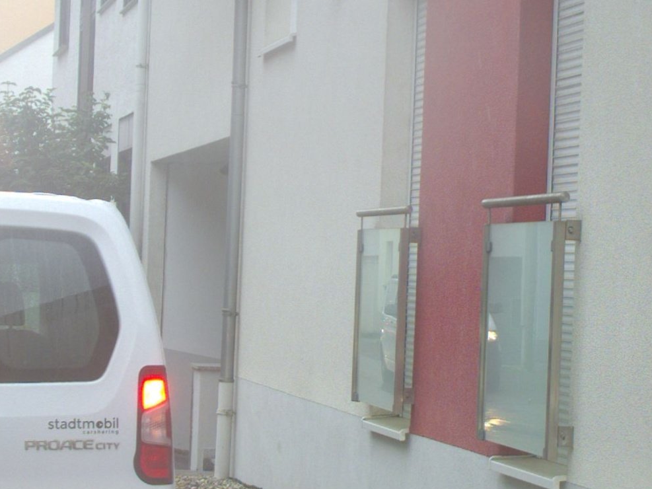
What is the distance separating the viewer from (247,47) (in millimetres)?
17686

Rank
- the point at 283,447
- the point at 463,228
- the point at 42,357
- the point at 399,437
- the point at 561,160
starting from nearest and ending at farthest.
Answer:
the point at 42,357
the point at 561,160
the point at 463,228
the point at 399,437
the point at 283,447

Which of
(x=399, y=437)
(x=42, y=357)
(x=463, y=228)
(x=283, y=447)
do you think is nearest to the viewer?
(x=42, y=357)

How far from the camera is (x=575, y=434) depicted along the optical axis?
29.6 ft

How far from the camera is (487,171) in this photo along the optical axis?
10536 mm

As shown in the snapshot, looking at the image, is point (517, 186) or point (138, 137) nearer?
point (517, 186)

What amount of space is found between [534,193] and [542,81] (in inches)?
19.0

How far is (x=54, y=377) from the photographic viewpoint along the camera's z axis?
7753mm

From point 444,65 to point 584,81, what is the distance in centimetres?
173

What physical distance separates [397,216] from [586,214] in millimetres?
2544

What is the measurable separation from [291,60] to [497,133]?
5.50m

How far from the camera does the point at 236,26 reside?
18.4 meters

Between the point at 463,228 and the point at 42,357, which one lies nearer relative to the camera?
the point at 42,357

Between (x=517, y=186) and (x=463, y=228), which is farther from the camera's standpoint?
(x=463, y=228)

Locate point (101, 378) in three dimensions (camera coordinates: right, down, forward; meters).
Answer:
(-0.77, 0.45, 7.70)

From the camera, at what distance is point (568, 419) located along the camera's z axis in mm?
8826

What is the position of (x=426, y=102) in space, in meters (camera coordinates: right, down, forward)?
(0.55, -0.77, 12.37)

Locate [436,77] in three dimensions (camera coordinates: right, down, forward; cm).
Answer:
(60, -90, 1232)

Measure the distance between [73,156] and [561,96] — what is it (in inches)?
539

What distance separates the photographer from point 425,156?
12380 millimetres

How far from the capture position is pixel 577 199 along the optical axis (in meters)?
9.71

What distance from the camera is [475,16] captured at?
10.9m

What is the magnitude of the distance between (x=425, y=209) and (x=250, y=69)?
5480 mm
